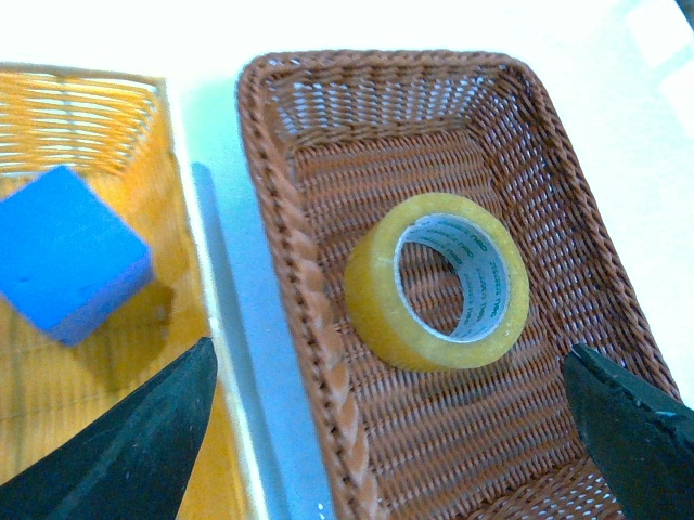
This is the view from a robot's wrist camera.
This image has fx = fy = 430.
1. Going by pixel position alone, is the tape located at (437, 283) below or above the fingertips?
Above.
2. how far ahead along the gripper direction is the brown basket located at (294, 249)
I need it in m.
0.131 meters.
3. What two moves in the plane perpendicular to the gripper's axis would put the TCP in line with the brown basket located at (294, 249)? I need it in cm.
3.7 centimeters to the left, 4.1 centimeters down.
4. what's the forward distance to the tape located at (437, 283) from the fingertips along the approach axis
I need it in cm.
19.7 centimeters.
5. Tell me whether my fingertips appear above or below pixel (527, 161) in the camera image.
Below.
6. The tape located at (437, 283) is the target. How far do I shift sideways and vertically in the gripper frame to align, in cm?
6.0 centimeters to the right, 10.4 centimeters down.
